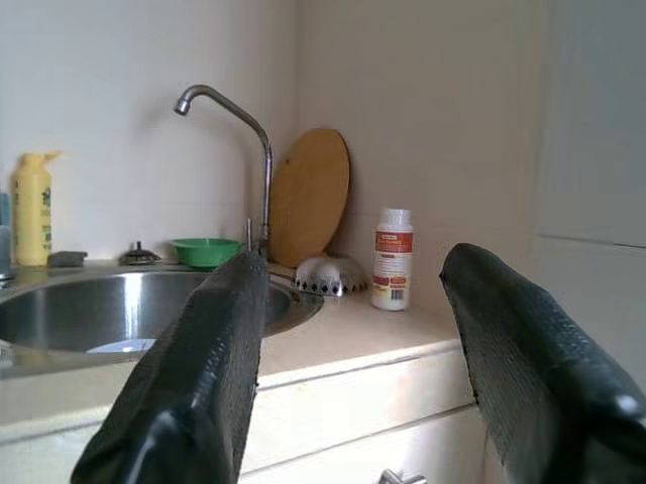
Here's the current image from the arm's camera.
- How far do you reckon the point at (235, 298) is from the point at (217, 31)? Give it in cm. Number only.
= 90.4
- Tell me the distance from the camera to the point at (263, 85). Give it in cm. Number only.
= 89.0
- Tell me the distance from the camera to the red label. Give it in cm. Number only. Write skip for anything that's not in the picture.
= 52.3
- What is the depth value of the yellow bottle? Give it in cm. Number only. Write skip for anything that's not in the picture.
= 66.5
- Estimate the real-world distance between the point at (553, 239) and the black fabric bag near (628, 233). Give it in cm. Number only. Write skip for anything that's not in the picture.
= skip
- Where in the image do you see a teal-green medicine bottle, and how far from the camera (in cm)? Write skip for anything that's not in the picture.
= skip
